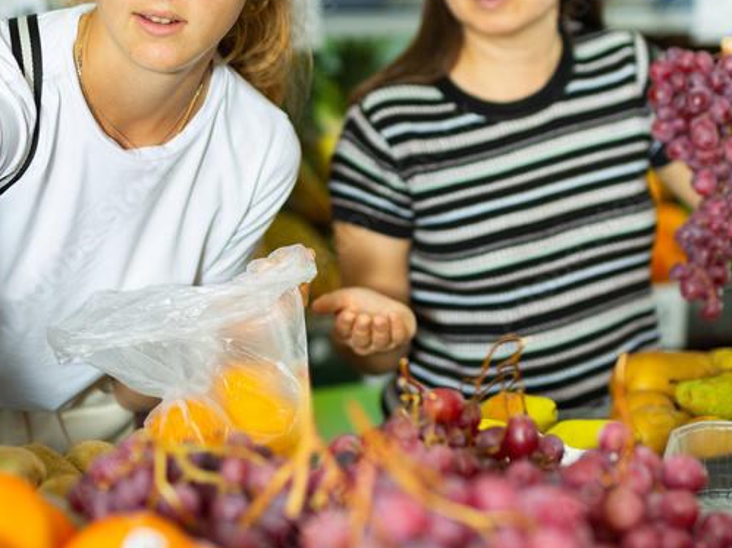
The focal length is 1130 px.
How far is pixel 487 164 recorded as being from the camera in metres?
2.02

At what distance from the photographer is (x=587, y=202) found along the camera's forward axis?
207 centimetres

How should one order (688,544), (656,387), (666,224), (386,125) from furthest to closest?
(666,224) → (386,125) → (656,387) → (688,544)

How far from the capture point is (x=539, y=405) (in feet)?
5.31

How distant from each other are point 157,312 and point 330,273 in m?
1.29

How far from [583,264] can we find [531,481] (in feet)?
3.97

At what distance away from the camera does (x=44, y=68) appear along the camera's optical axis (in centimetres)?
138

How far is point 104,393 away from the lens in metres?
1.74

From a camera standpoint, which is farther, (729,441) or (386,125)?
(386,125)

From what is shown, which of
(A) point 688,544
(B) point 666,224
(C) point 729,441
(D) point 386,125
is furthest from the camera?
(B) point 666,224

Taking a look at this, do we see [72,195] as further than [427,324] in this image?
No

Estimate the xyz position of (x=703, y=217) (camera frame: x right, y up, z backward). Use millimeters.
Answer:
(503, 86, -1769)

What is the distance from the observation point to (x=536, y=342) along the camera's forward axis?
204 cm

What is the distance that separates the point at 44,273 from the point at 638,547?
88cm

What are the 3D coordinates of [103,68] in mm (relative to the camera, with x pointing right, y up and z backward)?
(-334, 263, -1403)

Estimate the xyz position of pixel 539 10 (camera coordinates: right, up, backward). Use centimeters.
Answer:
(29, 45, -197)

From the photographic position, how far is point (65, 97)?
1.39 meters

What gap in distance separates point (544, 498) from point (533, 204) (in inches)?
51.6

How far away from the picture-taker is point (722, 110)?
5.79 feet

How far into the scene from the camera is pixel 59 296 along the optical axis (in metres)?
1.50

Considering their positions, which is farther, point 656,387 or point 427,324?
point 427,324

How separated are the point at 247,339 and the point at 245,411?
0.32ft

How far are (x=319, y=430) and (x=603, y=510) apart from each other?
189 centimetres
